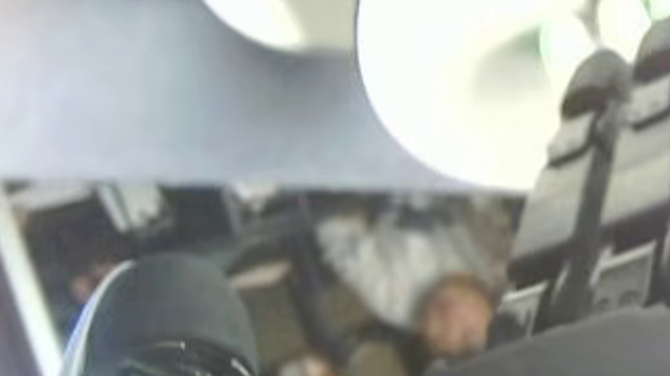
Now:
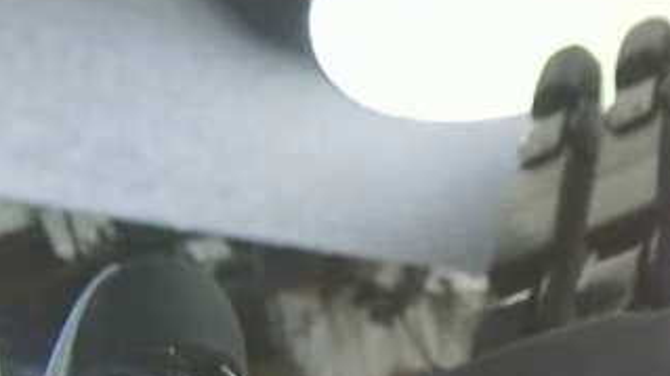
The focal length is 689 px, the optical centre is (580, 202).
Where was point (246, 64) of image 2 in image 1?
[175, 16]
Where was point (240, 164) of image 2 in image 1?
[210, 118]
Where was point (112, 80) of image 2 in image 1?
[37, 53]
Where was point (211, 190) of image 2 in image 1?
[190, 146]
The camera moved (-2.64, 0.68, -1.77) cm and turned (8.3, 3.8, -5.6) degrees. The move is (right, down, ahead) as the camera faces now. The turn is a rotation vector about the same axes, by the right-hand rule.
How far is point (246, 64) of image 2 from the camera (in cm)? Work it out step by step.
Same point in image 1: (175, 16)
Lens distortion: small
Corrected for the turn = (175, 16) rotated by (-8.3, -3.8, 5.6) degrees = (141, 74)
Shift in x = 141 - 246 = -105 px
Pixels from centre = 141 - 580 = -439 px
Depth = (focal length * move right - pixels from centre * move ahead) / shift = (689 * (-2.64) - (-439) * (-1.77)) / (-105) = (-1818.96 - 777.03) / (-105) = -2595.99 / (-105) = 24.7 cm
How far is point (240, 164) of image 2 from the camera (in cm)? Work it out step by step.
Same point in image 1: (210, 118)
Lens distortion: small
Corrected for the turn = (210, 118) rotated by (-8.3, -3.8, 5.6) degrees = (159, 178)
Shift in x = 159 - 240 = -81 px
Pixels from centre = 159 - 580 = -421 px
Depth = (focal length * move right - pixels from centre * move ahead) / shift = (689 * (-2.64) - (-421) * (-1.77)) / (-81) = (-1818.96 - 745.17) / (-81) = -2564.13 / (-81) = 31.7 cm
